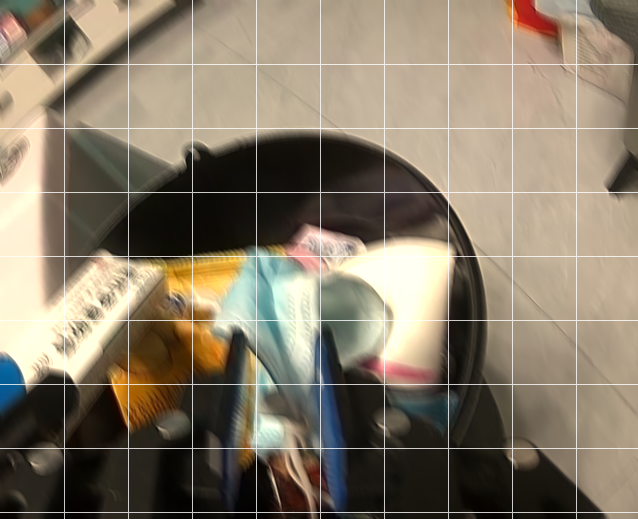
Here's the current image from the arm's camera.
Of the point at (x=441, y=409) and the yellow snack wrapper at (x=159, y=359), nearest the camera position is the point at (x=441, y=409).
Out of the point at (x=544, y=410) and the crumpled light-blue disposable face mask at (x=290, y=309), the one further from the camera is the point at (x=544, y=410).
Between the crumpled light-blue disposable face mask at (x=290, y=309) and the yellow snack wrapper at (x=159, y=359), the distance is 9.5cm.
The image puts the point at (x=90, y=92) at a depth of 154.8cm.
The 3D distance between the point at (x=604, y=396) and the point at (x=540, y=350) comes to 11.5cm.
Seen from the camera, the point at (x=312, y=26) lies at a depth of 113.2cm.
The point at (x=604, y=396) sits 44.0cm from the camera.
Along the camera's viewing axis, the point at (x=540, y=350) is 50.5cm out.
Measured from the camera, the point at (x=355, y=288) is 15.0cm away.
